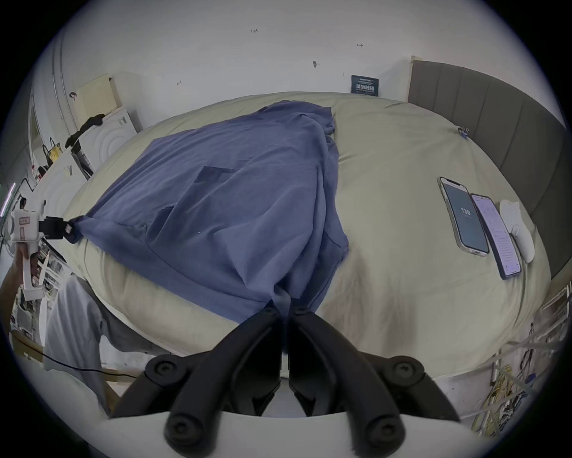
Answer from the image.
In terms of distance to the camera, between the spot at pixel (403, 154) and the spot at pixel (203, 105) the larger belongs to the spot at pixel (203, 105).
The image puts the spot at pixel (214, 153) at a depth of 11.5 in.
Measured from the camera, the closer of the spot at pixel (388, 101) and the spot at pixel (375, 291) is the spot at pixel (375, 291).
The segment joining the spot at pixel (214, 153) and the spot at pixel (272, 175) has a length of 6.3 in.
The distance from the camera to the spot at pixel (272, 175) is 8.8 in.
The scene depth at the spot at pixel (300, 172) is 8.6 in.
